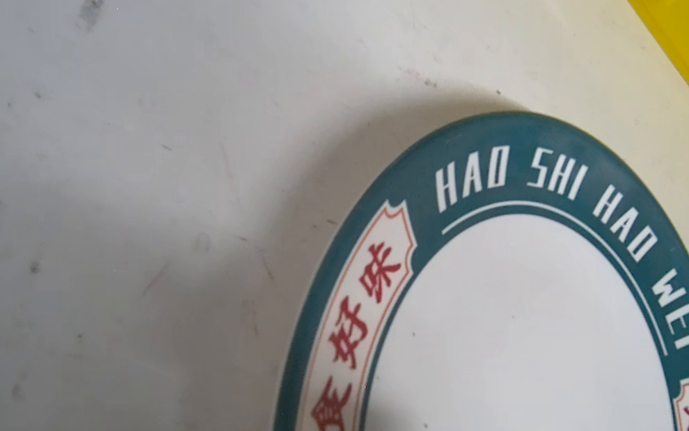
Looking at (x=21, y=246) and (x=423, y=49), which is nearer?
(x=21, y=246)

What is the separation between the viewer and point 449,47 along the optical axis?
0.497 feet

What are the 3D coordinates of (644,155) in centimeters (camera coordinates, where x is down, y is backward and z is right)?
(-2.4, -20.1, 13.0)

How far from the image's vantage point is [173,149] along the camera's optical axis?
0.101 m

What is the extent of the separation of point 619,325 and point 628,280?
0.051 ft

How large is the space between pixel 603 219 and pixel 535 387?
0.058m

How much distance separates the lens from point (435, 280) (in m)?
0.119

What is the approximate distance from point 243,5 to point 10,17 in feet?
0.153

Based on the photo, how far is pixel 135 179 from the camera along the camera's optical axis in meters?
0.096

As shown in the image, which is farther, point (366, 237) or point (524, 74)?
point (524, 74)

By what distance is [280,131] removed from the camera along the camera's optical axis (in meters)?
0.115

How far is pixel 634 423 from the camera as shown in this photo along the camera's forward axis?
0.151 m

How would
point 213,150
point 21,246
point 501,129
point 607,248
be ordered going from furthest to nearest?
point 607,248 > point 501,129 > point 213,150 > point 21,246

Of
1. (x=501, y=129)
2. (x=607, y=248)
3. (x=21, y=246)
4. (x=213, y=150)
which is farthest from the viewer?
(x=607, y=248)

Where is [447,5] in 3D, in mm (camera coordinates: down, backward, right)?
(-61, -156, 33)

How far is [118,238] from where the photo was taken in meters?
0.091

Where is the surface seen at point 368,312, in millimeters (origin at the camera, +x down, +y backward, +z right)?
(21, -103, 6)

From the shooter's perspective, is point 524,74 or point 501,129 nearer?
point 501,129

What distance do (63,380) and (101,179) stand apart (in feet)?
0.115

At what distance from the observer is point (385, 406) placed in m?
0.106

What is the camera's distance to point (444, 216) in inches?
4.69

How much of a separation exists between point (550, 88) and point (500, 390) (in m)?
0.108

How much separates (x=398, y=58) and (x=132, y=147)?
7.6 cm
